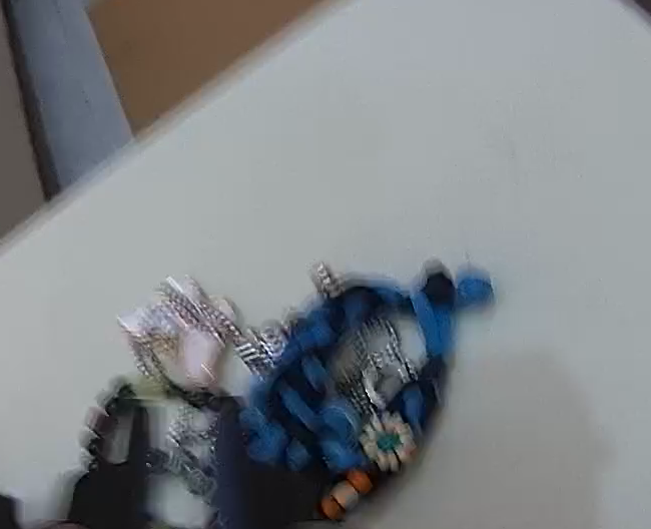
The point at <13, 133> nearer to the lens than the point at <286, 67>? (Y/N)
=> N.
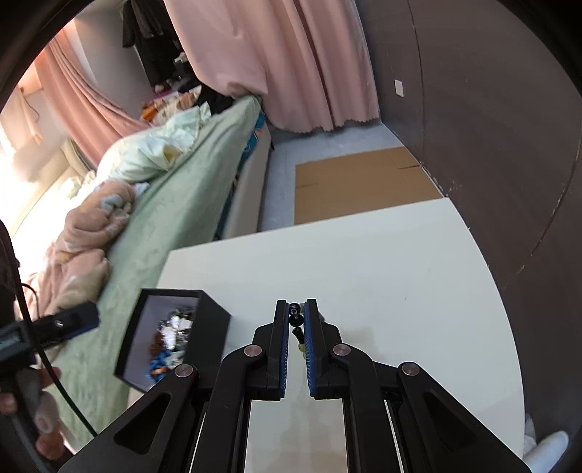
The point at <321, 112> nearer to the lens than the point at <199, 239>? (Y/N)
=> N.
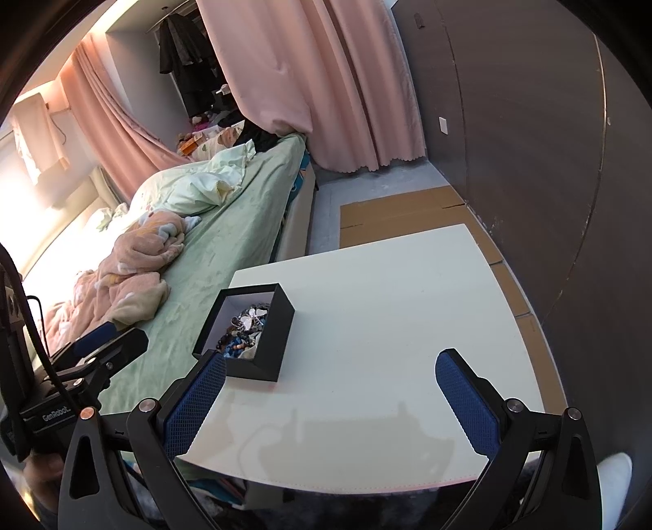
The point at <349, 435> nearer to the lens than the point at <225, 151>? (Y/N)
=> Y.
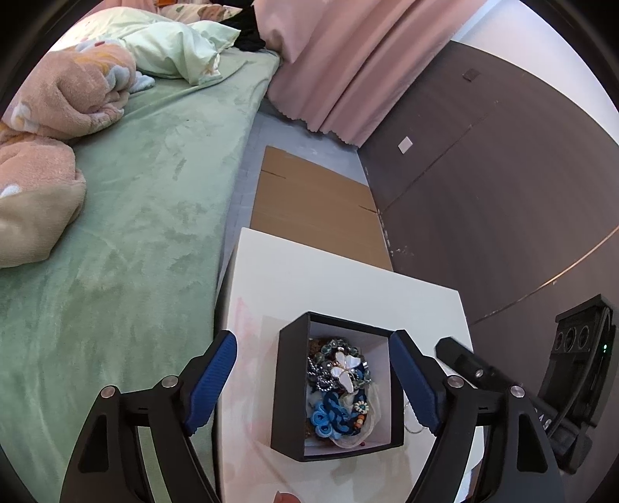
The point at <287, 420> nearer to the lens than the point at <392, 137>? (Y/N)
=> Y.
